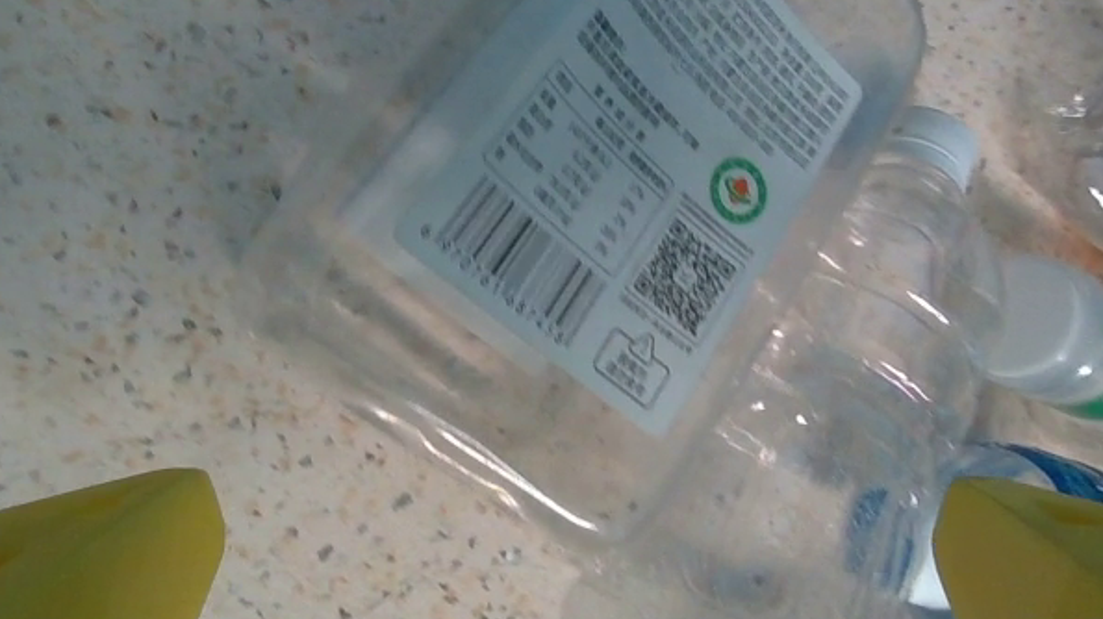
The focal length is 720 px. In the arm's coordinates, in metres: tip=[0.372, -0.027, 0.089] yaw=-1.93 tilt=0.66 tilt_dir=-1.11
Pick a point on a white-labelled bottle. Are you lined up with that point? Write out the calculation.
White-labelled bottle: at (614, 182)
Where the gripper would land, going straight down: (497, 455)
Error right in the picture ≈ 0.020 m
Error up in the picture ≈ 0.045 m
Picture right, in the arm's axes = (cos(yaw), sin(yaw)) = (cos(-1.93), sin(-1.93)) = (-0.352, -0.936)
Picture up, in the arm's axes = (-sin(yaw), cos(yaw)) = (0.936, -0.352)
Move = error right × picture right + error up × picture up = 0.020 × (-0.352, -0.936) + 0.045 × (0.936, -0.352) = (0.035, -0.035) m
Target = tip + move = (0.372, -0.027) + (0.035, -0.035) = (0.407, -0.062) m
Length of the move = √(0.035² + (-0.035)²) = 0.049 m
Lined up (within 0.02 m)? 0.049 ≥ 0.02, so no
